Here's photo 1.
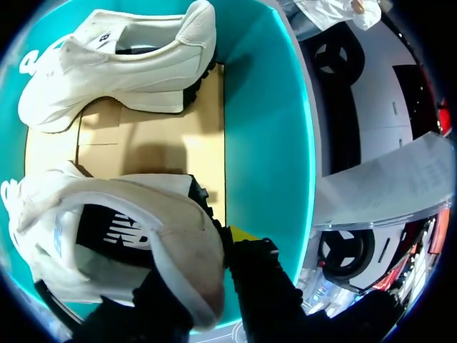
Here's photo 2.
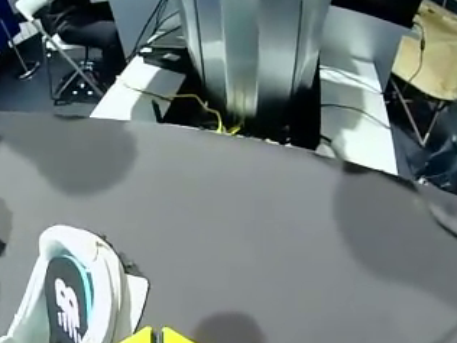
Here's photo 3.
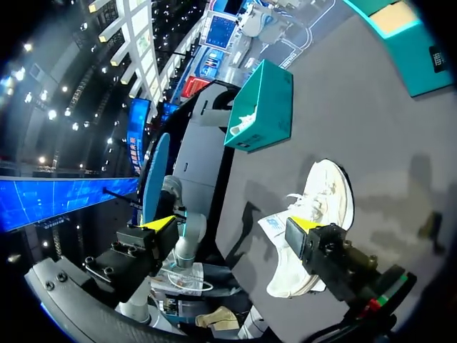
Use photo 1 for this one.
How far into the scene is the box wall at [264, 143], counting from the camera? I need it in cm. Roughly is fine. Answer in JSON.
{"estimate_cm": 13}
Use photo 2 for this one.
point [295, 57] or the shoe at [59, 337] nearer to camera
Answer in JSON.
{"estimate": "shoe at [59, 337]"}
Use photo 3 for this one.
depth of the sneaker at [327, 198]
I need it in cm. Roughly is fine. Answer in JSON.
{"estimate_cm": 23}
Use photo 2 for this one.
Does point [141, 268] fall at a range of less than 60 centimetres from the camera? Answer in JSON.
{"estimate": true}
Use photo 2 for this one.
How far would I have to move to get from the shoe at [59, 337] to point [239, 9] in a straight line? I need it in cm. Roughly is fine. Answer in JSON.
{"estimate_cm": 60}
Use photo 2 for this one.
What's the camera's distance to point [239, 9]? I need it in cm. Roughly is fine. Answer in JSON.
{"estimate_cm": 54}
